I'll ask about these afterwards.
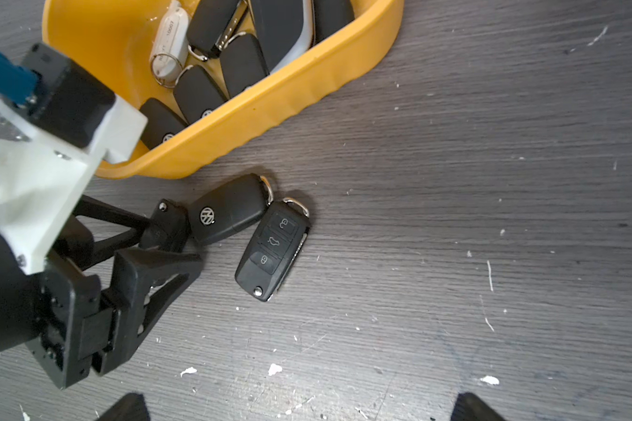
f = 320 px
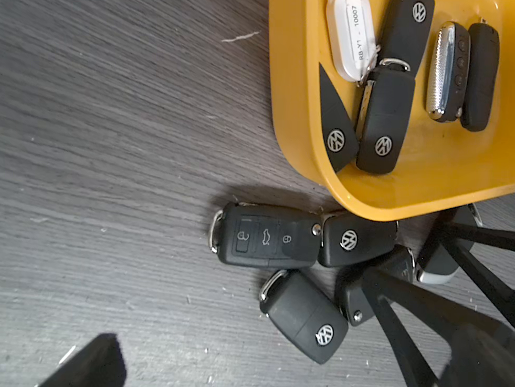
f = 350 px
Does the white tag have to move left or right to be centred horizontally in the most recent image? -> left
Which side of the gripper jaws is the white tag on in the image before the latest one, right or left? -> left
